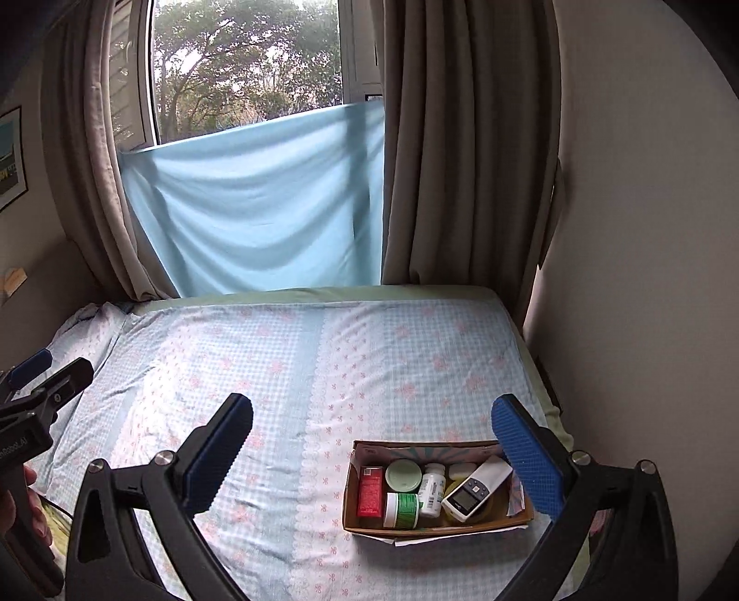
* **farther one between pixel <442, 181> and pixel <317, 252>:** pixel <317, 252>
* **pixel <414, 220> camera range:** 87.2cm
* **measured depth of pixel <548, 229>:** 75.6cm
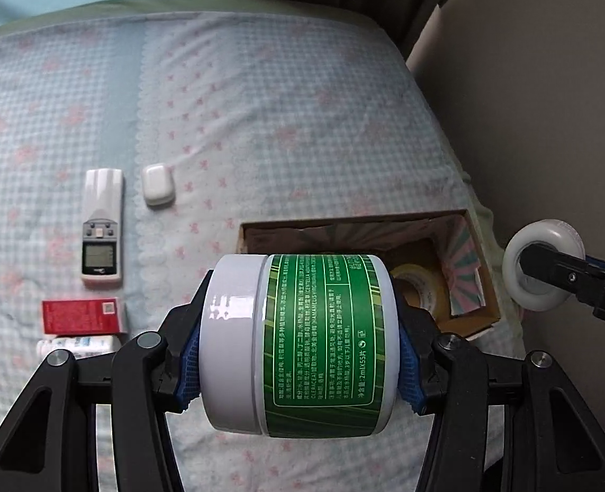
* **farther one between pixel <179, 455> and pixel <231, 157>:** pixel <231, 157>
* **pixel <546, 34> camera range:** 43.7cm
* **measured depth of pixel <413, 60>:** 85.4cm
